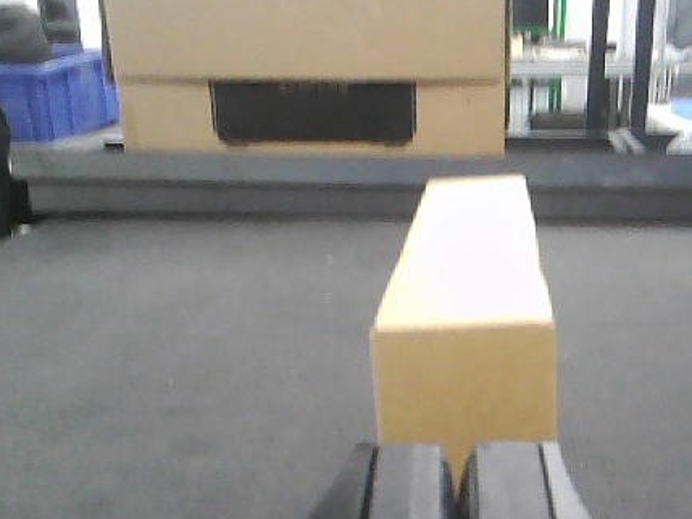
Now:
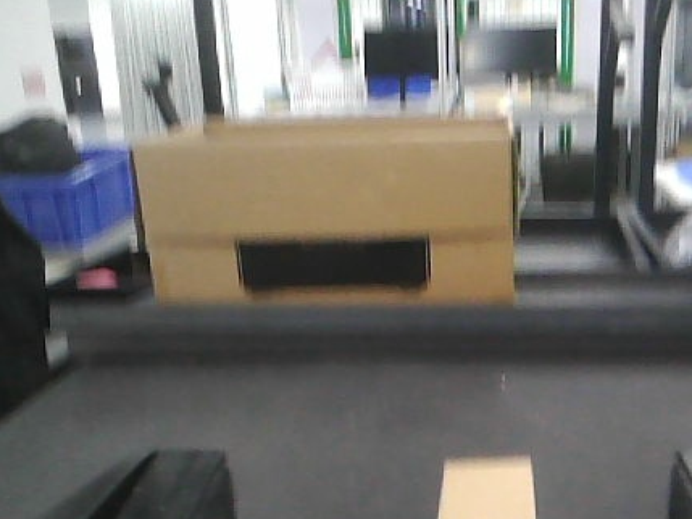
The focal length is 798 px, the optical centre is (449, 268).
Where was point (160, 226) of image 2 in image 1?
[128, 58]
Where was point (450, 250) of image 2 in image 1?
[438, 99]
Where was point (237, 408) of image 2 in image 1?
[208, 248]
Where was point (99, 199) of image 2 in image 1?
[72, 93]
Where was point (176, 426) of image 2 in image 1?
[142, 260]
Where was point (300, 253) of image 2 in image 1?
[279, 102]
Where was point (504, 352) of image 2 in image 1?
hidden
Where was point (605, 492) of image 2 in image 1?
[597, 310]
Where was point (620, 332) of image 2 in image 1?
[613, 191]
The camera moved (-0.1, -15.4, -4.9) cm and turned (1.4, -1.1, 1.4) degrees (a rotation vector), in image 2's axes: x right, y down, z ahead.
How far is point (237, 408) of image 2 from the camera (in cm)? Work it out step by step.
Same point in image 1: (208, 248)
Lens distortion: small
With the camera's turn undone = (208, 248) rotated by (-1.4, 1.1, -1.4) degrees = (224, 273)
Disparity in y = 273 - 408 = -135 px
Pixels from centre = 273 - 268 = 5 px
Depth = (focal length * move down - pixels from centre * move ahead) / disparity = (798 * (-15.4) - 5 * (-4.9)) / (-135) = (-12289.2 - (-24.5)) / (-135) = -12264.7 / (-135) = 90.8 cm
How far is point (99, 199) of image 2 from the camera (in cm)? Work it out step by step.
Same point in image 1: (72, 93)
Lens distortion: small
With the camera's turn undone = (72, 93) rotated by (-1.4, 1.1, -1.4) degrees = (88, 124)
Disparity in y = 124 - 199 = -75 px
Pixels from centre = 124 - 268 = -144 px
Depth = (focal length * move down - pixels from centre * move ahead) / disparity = (798 * (-15.4) - (-144) * (-4.9)) / (-75) = (-12289.2 - 705.6) / (-75) = -12994.8 / (-75) = 173.3 cm
